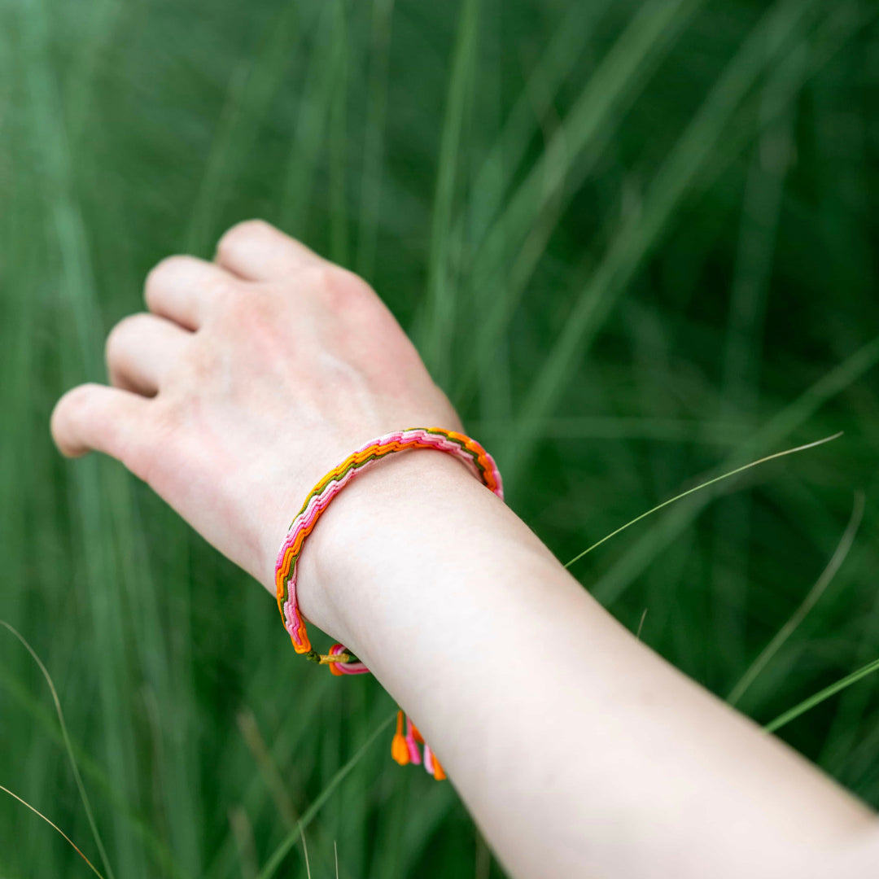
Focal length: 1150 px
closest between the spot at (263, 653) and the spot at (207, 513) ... The spot at (207, 513).
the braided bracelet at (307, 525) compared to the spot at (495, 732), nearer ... The spot at (495, 732).
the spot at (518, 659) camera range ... 0.23 m.
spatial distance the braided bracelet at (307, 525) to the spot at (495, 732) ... 0.08 m.
